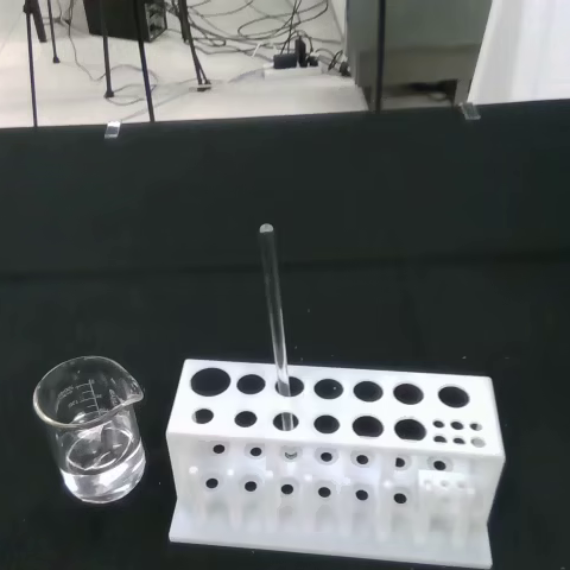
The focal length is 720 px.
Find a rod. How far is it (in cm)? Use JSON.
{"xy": [267, 230], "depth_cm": 40.5}
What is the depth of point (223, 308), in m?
0.72
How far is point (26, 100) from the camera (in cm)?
262.9
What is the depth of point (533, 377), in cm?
64.3
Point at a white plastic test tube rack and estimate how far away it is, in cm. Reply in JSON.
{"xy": [386, 474], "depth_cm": 50.2}
